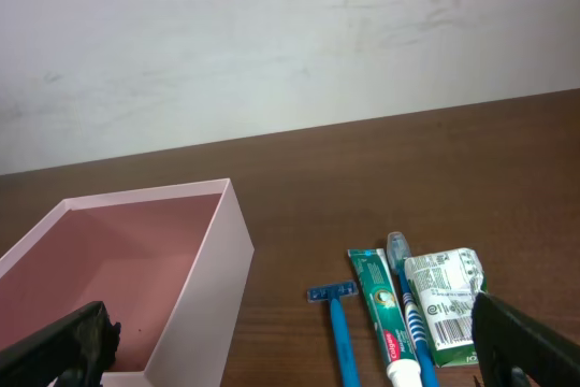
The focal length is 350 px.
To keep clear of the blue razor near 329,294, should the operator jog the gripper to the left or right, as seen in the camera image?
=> left
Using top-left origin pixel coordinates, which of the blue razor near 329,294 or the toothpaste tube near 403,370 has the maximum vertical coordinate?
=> the toothpaste tube
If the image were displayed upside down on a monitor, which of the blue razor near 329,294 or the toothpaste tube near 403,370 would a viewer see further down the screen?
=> the blue razor
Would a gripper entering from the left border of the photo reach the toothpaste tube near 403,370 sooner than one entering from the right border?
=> no
